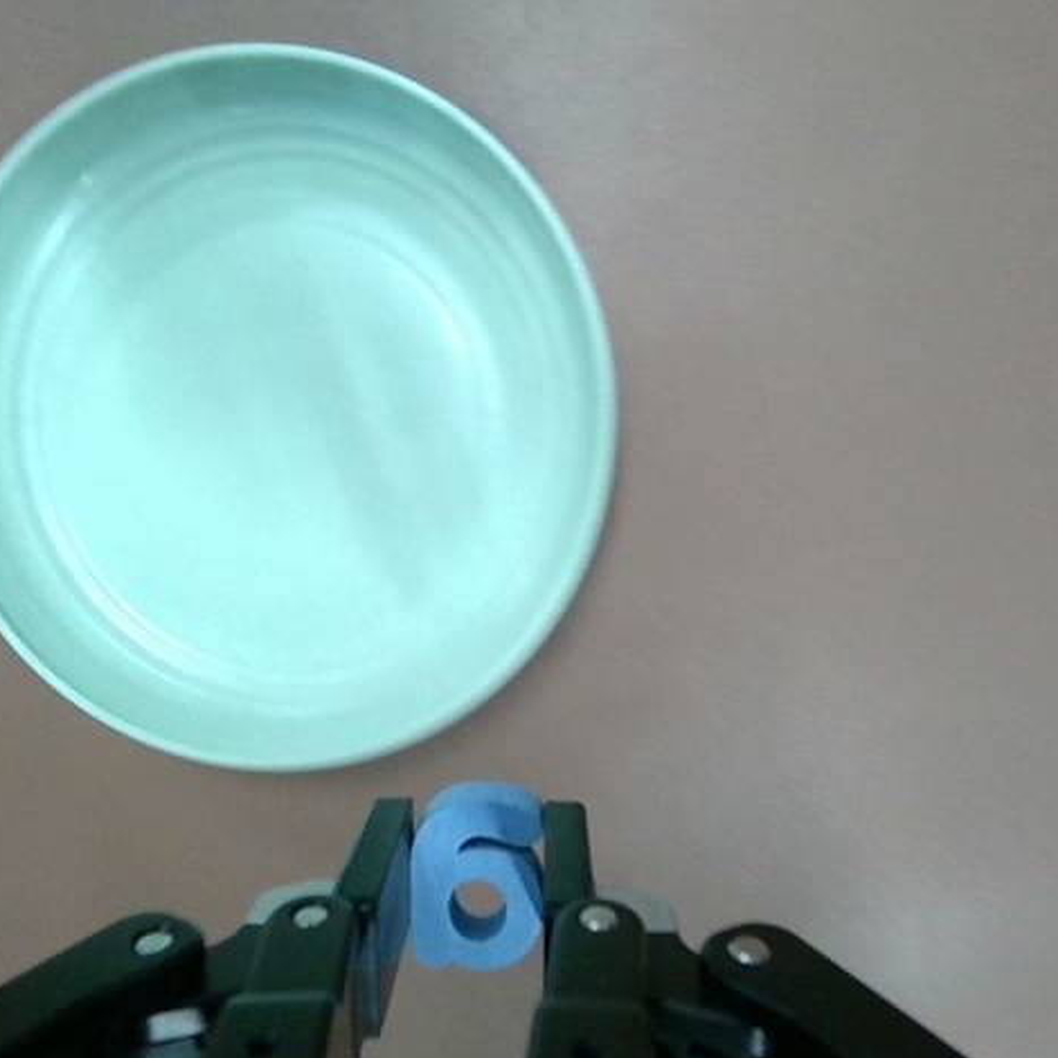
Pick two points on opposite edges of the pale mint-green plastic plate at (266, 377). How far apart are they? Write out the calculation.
Real size ≈ 19.8 cm
Edges: (267, 46), (267, 768)
Size in pixels = 768 - 46 = 722 px
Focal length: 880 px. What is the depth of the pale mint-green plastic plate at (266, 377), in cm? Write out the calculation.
Depth = focal length · real size / size in pixels = 880 · 19.8 / 722 = 24.1 cm
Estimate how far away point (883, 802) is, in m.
0.264
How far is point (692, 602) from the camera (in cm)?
26.3
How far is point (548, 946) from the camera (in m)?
0.123
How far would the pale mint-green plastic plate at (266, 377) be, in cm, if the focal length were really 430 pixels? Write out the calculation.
Depth = focal length · real size / size in pixels = 430 · 19.8 / 722 = 11.8 cm
